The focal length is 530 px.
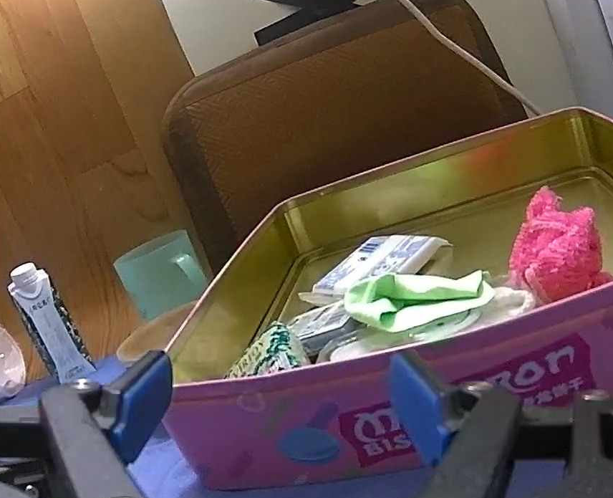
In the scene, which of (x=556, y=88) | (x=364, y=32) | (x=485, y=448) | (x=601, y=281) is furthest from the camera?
(x=556, y=88)

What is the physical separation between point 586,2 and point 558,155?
216 millimetres

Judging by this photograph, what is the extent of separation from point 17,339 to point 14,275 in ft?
0.525

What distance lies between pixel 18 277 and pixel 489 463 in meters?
0.506

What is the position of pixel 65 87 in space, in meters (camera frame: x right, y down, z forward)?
(-0.261, -0.175, 0.519)

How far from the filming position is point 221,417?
0.229m

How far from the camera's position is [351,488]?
0.225m

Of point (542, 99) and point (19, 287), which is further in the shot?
point (542, 99)

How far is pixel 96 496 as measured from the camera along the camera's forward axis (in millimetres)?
60

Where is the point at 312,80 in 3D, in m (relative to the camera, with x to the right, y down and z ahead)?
(0.007, -0.167, 0.511)

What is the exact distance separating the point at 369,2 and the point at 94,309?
460 mm

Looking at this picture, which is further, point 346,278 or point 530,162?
point 530,162

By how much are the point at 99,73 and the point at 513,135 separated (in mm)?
420

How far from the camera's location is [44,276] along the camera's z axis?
0.485 meters

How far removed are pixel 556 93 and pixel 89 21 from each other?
0.534 meters

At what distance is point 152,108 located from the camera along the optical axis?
53.4 cm

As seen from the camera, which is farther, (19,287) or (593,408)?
(19,287)

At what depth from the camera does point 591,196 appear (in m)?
0.395

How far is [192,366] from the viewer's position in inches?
11.56

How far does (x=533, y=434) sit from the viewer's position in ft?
0.282

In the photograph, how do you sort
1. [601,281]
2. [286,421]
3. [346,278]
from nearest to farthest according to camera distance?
[286,421]
[601,281]
[346,278]

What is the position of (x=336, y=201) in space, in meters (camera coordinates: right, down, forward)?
(0.029, -0.044, 0.500)

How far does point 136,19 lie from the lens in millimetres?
505
